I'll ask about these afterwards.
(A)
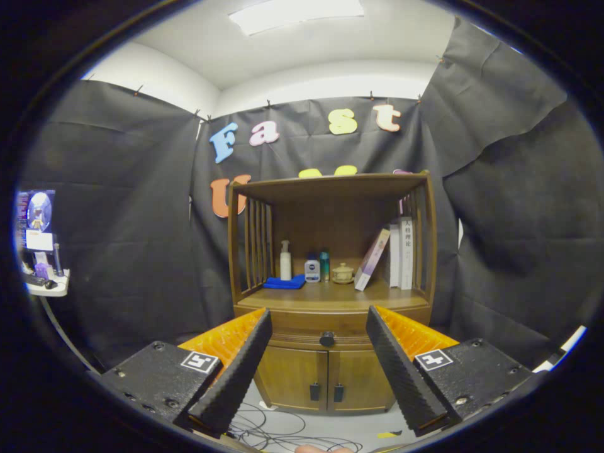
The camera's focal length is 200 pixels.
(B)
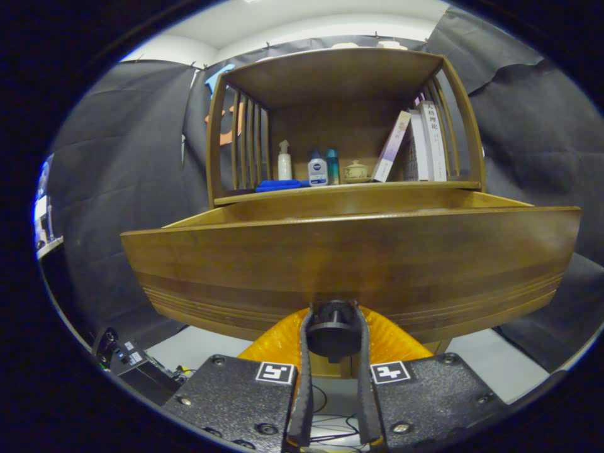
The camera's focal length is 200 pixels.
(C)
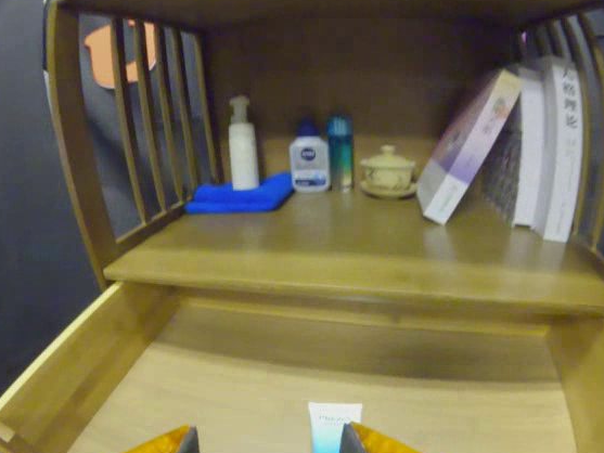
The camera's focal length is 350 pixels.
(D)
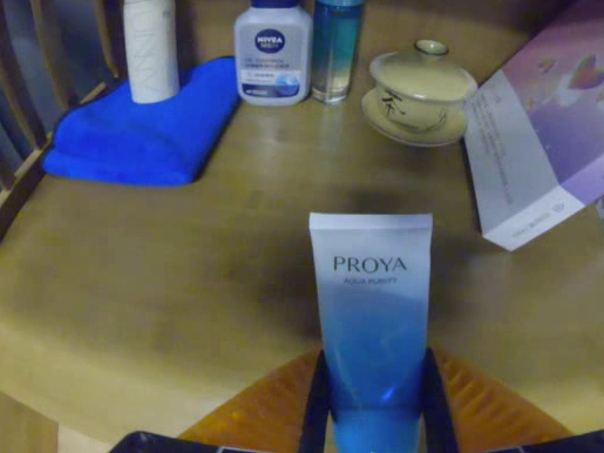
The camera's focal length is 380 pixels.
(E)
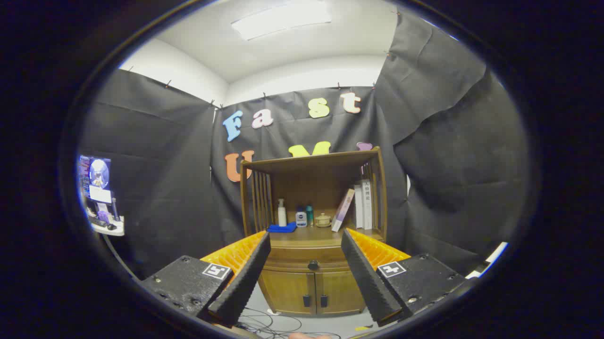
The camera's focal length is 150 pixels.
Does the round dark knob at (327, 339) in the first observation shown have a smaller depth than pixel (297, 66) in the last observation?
Yes
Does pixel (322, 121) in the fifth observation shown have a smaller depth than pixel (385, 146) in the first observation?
No
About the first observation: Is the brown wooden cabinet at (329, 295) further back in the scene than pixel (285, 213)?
No
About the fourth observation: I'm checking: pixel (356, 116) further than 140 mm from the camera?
Yes
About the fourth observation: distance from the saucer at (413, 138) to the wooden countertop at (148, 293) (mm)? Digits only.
215
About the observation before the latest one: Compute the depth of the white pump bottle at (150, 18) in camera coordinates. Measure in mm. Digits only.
255
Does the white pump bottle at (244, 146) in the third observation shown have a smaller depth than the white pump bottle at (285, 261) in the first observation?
Yes
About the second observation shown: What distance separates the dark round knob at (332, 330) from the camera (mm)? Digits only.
96
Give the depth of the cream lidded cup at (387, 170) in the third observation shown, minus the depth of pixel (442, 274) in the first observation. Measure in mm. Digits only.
-548
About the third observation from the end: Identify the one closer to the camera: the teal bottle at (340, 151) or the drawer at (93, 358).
drawer
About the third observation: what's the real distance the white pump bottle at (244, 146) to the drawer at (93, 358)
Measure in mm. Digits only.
431
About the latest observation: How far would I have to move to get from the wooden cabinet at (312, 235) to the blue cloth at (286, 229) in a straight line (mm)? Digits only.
185
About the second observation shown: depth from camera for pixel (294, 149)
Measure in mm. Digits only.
701
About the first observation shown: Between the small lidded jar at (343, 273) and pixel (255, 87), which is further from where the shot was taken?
pixel (255, 87)
